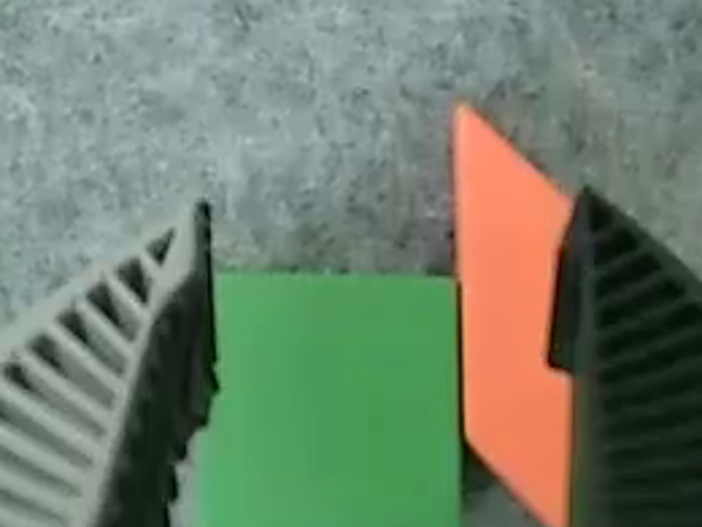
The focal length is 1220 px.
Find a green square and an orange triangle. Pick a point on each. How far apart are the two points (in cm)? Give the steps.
Green square: at (330, 444), depth ≈ 16.3 cm
Orange triangle: at (511, 214), depth ≈ 17.3 cm
Difference in the image plane ≈ 3.9 cm
Depth difference = 17.3 - 16.3 = 1.0 cm
Straight-line distance = sqrt(difference in the image plane^2 + depth difference^2) = sqrt(3.9^2 + 1.0^2) = 4.0 cm
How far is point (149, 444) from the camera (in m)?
0.098
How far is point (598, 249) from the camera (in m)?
0.123
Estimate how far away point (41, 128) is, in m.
0.182
